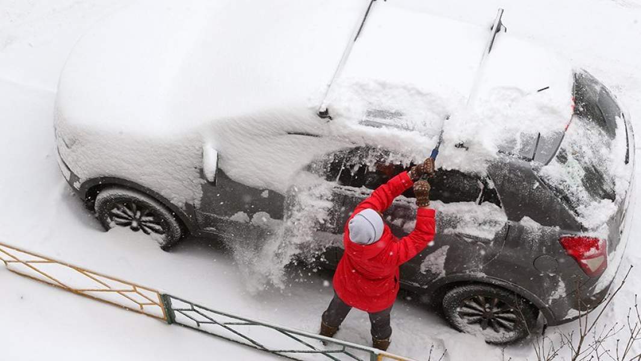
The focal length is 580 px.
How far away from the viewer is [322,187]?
4.27 metres

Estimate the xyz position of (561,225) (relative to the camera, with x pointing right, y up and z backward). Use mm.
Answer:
(1664, -309, -4023)

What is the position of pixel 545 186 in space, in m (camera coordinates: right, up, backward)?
(1.53, -0.04, -3.97)

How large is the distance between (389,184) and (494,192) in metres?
0.74

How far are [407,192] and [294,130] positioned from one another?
3.02ft

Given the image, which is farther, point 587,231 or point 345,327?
point 345,327

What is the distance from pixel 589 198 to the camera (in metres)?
4.07

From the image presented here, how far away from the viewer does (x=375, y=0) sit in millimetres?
4730

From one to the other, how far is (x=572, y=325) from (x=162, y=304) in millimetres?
3359

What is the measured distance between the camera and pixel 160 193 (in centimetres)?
458

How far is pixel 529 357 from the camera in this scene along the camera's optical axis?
477 centimetres

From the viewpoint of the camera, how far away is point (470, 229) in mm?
4141

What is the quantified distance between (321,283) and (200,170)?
1.49 m

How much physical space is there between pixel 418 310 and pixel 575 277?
1.34m

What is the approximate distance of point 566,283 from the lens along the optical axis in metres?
4.20

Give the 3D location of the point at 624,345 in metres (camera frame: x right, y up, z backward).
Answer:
(2.50, -1.35, -4.80)

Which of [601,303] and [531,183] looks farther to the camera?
[601,303]

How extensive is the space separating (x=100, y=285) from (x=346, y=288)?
2.07 m

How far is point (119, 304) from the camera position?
458cm

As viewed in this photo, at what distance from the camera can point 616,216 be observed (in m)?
4.21

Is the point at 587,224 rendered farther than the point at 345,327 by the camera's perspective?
No
